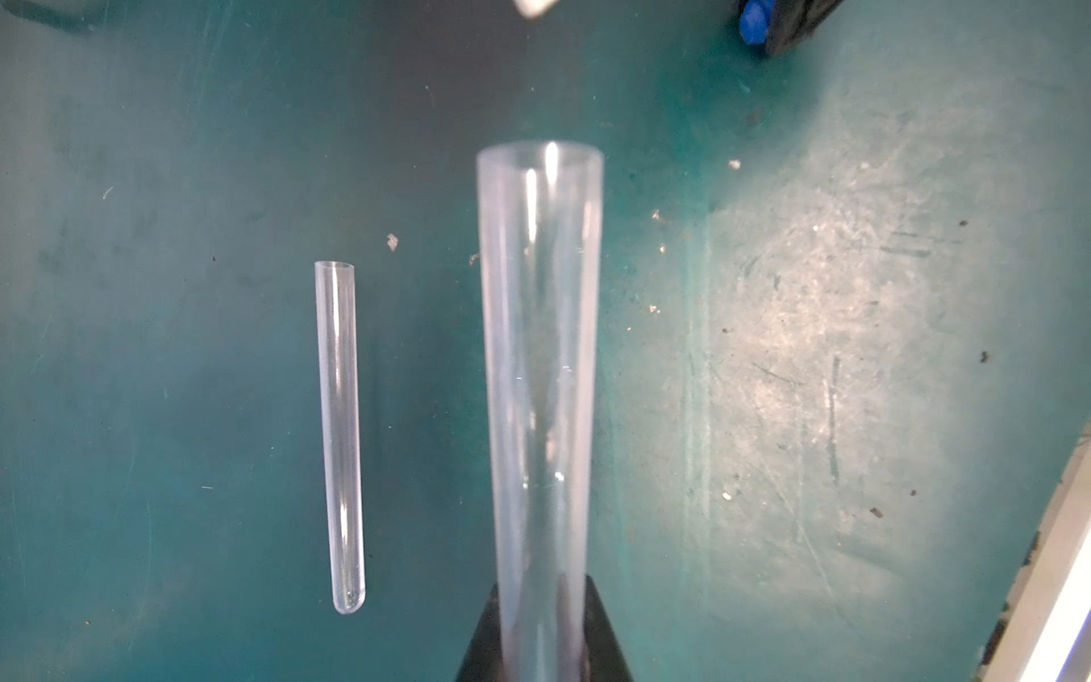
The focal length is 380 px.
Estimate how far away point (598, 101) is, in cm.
14.5
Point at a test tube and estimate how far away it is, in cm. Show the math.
Location: (335, 278)
Endpoints: (334, 262), (346, 613)
Size in pixels = √((346 − 334)² + (613 − 262)²) = 351 px
True size ≈ 15.5 cm
Distance = focal length × true size ÷ size in pixels = 380 × 15.5 ÷ 351 = 16.8 cm
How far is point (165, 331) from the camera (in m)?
0.193
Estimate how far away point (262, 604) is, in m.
0.196
